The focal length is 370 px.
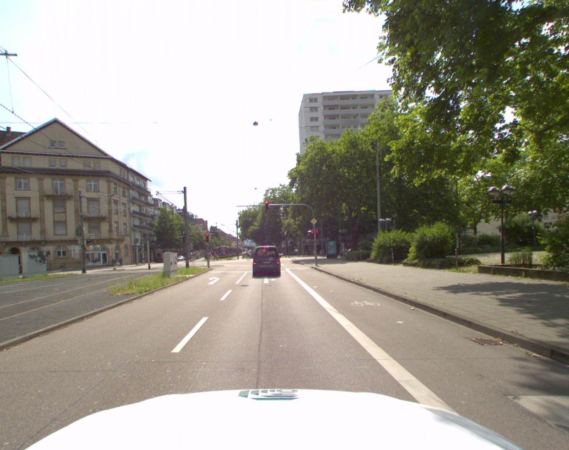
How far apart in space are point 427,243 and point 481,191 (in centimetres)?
4739

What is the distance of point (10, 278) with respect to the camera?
24.4 m

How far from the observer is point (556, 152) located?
47815 mm

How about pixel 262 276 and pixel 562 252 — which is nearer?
pixel 562 252

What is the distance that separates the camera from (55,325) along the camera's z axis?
705 centimetres

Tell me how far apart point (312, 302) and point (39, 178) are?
61291 millimetres

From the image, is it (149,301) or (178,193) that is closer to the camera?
(149,301)

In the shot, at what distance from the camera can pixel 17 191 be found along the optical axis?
54.9 meters

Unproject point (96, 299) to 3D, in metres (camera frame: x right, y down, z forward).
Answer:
(-5.97, 2.34, 11.07)

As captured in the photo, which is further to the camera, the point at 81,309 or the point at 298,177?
the point at 298,177

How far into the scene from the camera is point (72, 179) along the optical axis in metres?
58.4

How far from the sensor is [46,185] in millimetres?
56737

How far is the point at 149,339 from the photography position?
6.32 metres

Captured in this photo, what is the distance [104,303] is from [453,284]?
439 inches

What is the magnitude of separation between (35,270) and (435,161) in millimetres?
28383

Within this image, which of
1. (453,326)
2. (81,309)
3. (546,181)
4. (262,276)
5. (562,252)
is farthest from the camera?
(546,181)

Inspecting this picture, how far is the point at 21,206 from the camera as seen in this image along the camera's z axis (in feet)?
180

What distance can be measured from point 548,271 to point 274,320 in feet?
31.4

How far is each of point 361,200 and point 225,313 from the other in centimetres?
4233

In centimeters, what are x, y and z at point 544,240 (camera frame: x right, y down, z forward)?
(829, 53, 1224)

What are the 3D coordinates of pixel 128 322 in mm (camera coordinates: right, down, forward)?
(-3551, 2181, 7965)

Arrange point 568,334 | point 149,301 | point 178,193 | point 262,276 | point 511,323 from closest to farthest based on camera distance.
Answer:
point 568,334, point 511,323, point 149,301, point 262,276, point 178,193

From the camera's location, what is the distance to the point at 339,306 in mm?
9720
